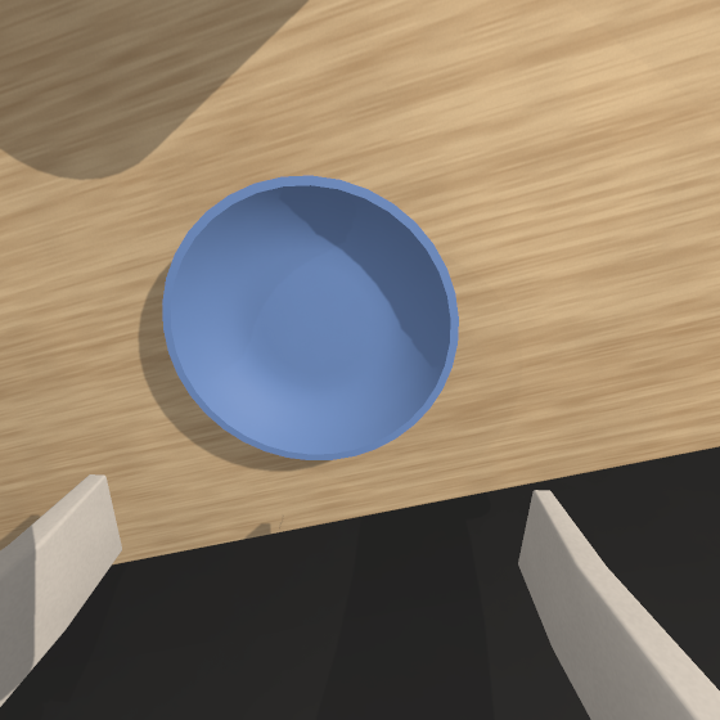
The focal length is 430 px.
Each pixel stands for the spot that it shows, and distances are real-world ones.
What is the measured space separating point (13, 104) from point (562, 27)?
19.2 centimetres

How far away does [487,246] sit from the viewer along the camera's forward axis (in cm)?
16.7

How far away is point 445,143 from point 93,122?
0.418 ft

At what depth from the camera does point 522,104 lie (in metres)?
0.149

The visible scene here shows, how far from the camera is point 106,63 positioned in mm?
148

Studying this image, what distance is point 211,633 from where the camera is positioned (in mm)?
451

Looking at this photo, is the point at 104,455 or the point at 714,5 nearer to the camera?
the point at 714,5

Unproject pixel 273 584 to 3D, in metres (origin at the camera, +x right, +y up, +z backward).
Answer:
(-0.099, -0.257, -0.490)

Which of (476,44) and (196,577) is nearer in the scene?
(476,44)

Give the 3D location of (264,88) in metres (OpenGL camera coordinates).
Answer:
(-0.033, 0.095, -0.149)

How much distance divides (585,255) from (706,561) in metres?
0.382

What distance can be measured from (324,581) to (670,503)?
1.243 ft

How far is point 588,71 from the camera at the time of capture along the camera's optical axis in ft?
0.475

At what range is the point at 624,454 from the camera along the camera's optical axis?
19.9 centimetres

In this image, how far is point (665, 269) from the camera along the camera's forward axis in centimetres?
16.8

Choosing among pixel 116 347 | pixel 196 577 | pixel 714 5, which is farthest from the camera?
pixel 196 577

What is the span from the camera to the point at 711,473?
47.1 cm
